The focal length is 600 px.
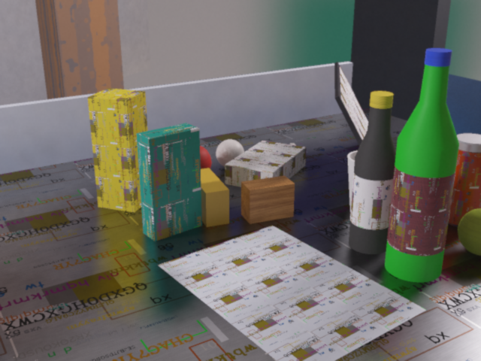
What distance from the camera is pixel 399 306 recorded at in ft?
2.439

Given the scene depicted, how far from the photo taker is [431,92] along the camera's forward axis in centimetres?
72.6

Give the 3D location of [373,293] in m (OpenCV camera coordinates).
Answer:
(0.173, 0.146, 0.771)

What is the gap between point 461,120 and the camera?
4.590 m

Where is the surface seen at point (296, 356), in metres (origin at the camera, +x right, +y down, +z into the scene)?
(0.062, 0.193, 0.654)

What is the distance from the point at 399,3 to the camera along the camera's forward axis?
2829 millimetres

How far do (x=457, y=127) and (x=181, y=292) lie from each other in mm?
4055

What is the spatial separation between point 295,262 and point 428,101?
0.939ft

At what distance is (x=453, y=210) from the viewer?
0.942 m

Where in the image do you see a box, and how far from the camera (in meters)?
(265, 162), 1.114 meters

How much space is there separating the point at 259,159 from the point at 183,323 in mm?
479

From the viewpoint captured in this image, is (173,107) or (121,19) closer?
(173,107)

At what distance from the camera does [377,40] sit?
2999 millimetres

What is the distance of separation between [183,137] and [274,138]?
533 mm

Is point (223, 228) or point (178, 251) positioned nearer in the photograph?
point (178, 251)

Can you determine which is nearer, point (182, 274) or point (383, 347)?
point (383, 347)

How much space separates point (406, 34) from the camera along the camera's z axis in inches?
111.30

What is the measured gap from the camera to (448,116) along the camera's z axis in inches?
28.97
